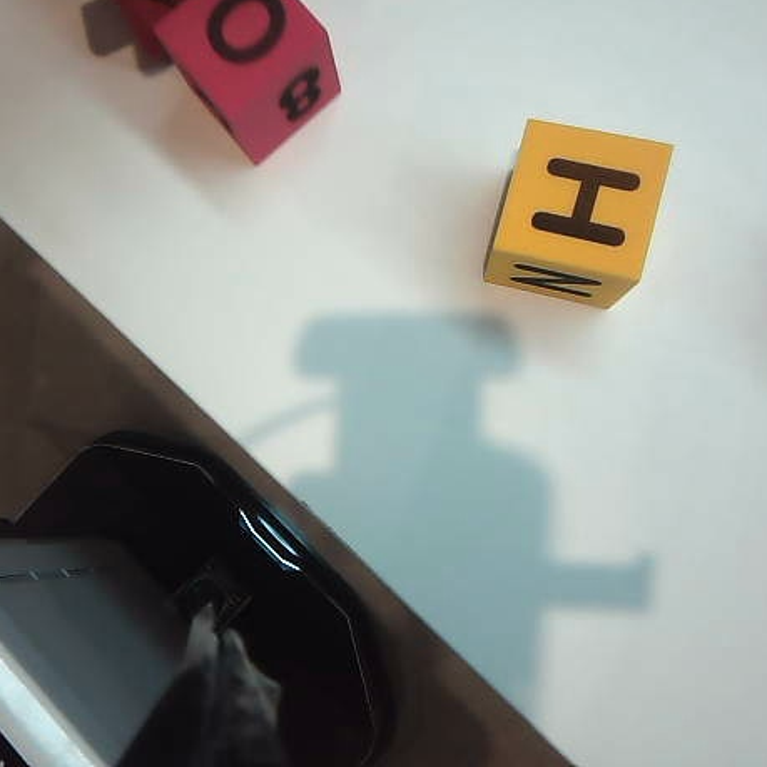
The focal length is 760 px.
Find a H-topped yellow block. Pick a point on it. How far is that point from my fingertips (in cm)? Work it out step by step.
Where the fingertips would meet: at (219, 659), depth ≈ 9.6 cm
H-topped yellow block: at (572, 236), depth ≈ 26.1 cm
Forward = object depth - fingertip depth = 26.1 - 9.6 = 16.5 cm
Right of the fingertips ≈ 10.5 cm
Down from the fingertips ≈ -8.1 cm
Distance = √(forward² + right² + down²) = √(16.5² + 10.5² + (-8.1)²) = 21.2 cm
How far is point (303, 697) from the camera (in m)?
0.939
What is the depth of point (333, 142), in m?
0.327
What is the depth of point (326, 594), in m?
0.944
